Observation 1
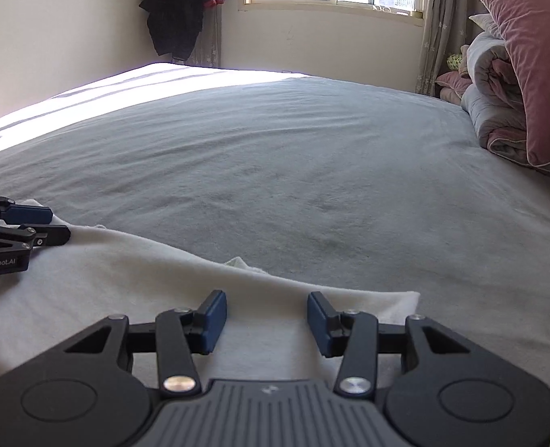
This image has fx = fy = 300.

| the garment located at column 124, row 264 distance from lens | 162 mm |
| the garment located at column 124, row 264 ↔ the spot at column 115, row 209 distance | 136 mm |
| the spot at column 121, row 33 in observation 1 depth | 1672 mm |
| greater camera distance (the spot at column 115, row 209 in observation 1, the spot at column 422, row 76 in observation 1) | the spot at column 422, row 76 in observation 1 |
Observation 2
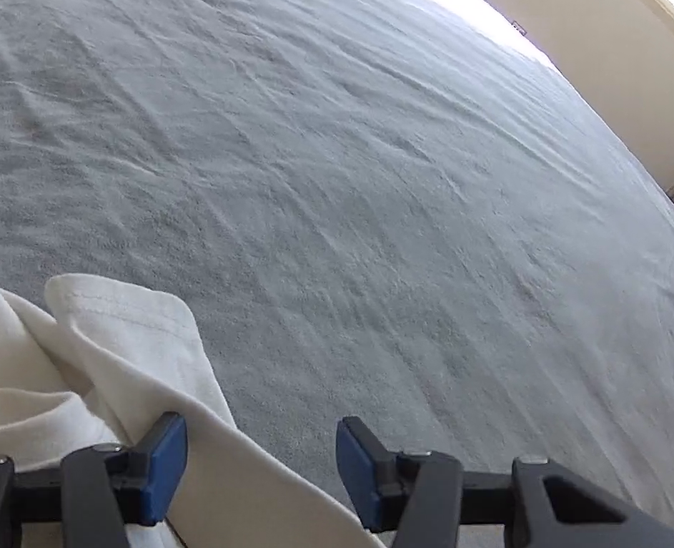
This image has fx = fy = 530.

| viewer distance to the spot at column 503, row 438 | 305 mm |
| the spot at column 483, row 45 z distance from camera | 911 mm |
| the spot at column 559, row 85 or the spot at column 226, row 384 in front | the spot at column 226, row 384 |
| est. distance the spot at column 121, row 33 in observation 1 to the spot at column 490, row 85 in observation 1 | 2277 mm |
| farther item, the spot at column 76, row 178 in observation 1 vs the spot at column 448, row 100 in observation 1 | the spot at column 448, row 100 in observation 1 |
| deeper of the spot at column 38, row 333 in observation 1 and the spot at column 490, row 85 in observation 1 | the spot at column 490, row 85 in observation 1 |
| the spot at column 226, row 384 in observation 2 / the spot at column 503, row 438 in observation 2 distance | 181 mm |
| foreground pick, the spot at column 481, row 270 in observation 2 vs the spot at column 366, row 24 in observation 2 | the spot at column 481, row 270 in observation 2 |
